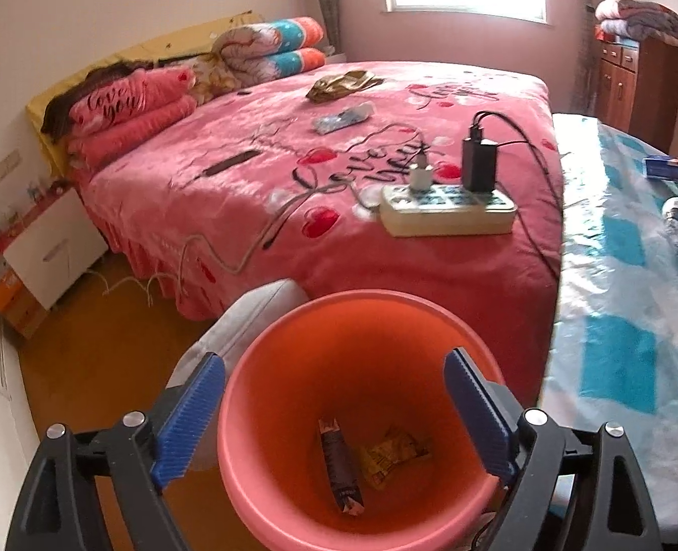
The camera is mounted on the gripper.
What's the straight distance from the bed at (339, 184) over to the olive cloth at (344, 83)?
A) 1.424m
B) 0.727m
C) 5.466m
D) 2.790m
B
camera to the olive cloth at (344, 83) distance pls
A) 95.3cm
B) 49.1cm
A
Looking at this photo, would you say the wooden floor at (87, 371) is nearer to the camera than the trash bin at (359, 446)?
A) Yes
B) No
B
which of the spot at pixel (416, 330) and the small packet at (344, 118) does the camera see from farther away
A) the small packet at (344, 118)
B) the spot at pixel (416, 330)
A
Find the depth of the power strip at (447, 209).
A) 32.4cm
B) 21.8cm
A
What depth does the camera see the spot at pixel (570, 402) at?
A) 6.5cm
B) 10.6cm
B
